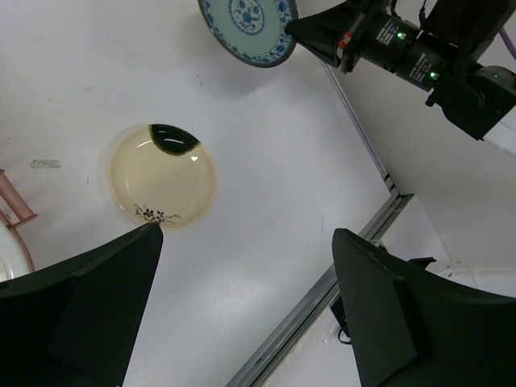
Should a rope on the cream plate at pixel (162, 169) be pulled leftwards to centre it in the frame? no
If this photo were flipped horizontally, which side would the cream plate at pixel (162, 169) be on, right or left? right
